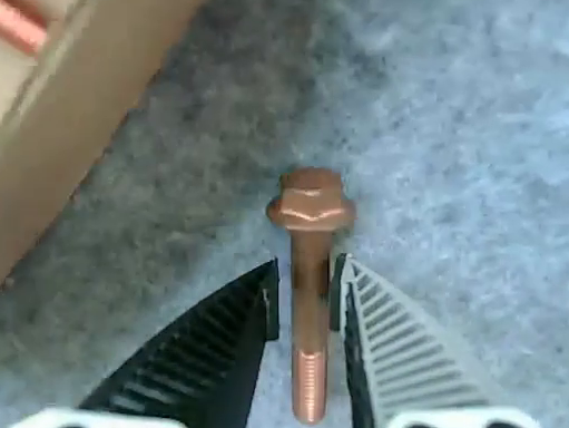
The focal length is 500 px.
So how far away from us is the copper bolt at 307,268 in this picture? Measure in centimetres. 11.8 cm.
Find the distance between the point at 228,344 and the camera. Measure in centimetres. 9.8 cm.
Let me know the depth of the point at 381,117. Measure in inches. 4.4 in.
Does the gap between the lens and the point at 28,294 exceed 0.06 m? Yes.
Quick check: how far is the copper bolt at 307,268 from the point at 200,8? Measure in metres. 0.062 m.
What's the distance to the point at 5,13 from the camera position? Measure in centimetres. 10.3 cm.
